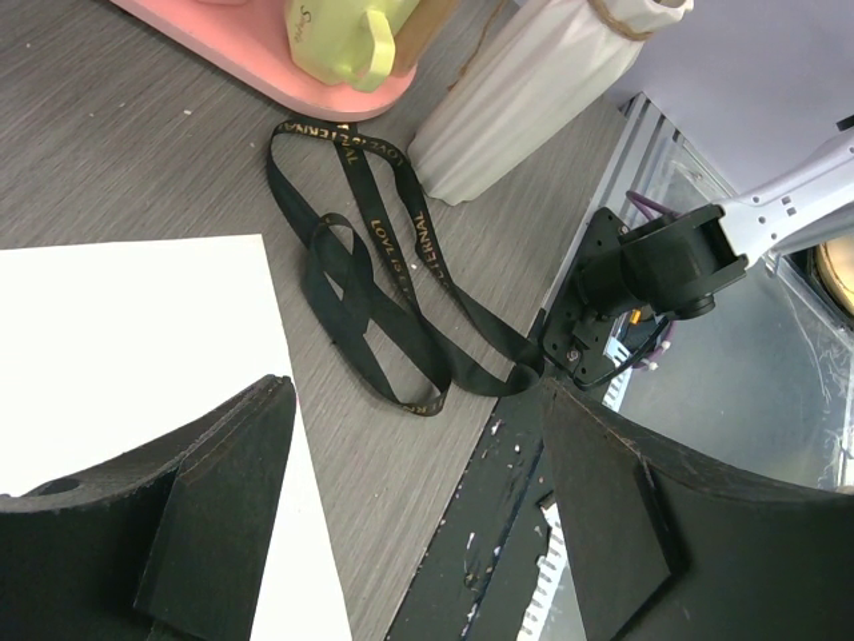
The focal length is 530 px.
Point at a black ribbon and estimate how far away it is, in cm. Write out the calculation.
Pixel: (344, 314)
Endpoints: (282, 122), (467, 390)
Span in pixels = sqrt((467 - 282)**2 + (390 - 122)**2) = 326 px
Actual span ~ 26.4 cm
Distance from the camera = focal length * actual span / span in pixels = 530 * 26.4 / 326 = 42.9 cm
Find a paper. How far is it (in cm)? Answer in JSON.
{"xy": [143, 334], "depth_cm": 34.1}
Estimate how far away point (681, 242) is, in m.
0.415
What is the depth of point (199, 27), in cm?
38.1
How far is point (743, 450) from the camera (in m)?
0.604
